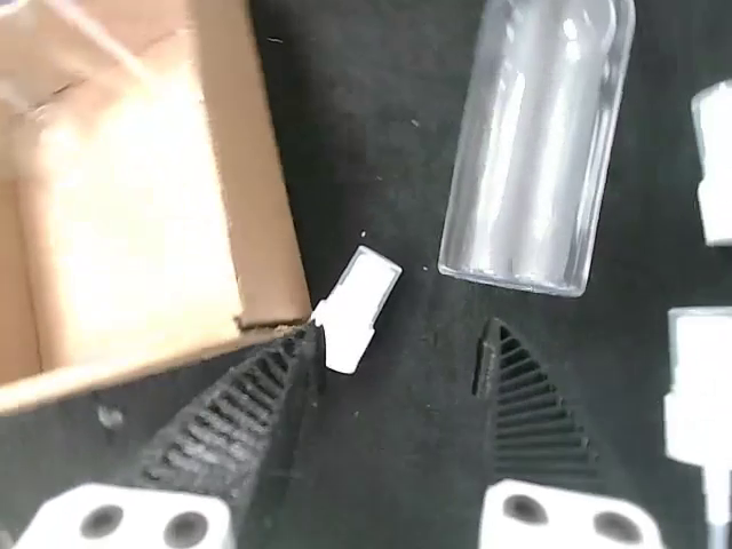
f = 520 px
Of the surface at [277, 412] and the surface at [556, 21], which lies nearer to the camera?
The surface at [277, 412].

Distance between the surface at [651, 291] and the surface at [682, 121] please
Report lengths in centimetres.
5.1 centimeters.

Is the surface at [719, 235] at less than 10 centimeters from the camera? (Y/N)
N.

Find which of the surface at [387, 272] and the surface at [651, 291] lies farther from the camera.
The surface at [387, 272].

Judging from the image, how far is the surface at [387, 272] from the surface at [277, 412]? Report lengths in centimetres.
9.1 centimeters.

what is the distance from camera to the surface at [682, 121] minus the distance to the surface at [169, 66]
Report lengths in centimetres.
-7.6 centimeters.

